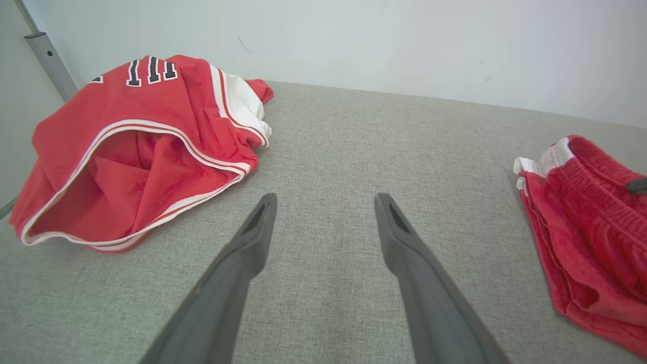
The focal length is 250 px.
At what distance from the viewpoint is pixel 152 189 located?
7.56 inches

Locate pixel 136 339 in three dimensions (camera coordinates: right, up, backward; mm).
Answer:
(-115, -103, -148)

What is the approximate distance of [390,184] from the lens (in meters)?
0.231

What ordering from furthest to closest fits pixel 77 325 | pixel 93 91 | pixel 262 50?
pixel 262 50 → pixel 93 91 → pixel 77 325

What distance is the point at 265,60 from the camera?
0.573m

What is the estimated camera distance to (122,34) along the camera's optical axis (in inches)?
22.17

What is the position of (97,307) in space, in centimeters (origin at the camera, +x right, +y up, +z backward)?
(-14.9, -8.9, -15.8)

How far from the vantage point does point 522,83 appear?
543 millimetres

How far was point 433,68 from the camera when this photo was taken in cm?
54.6

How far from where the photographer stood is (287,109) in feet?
1.092

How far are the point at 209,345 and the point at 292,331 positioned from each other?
11.5 cm

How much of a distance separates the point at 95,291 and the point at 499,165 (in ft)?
1.214

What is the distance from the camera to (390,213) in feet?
0.294

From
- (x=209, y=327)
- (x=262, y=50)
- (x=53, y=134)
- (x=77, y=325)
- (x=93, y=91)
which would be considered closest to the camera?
(x=209, y=327)

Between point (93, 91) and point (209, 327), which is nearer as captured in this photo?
point (209, 327)

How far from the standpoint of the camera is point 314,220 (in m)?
0.202

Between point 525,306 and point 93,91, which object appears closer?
point 525,306

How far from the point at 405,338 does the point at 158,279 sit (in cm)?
16.9

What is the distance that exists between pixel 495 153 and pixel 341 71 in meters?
0.393

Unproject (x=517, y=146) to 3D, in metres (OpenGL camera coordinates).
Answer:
(0.236, 0.033, -0.293)

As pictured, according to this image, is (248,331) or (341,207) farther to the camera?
(341,207)

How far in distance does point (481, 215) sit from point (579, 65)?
0.579 m

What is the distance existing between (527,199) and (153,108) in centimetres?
34.7
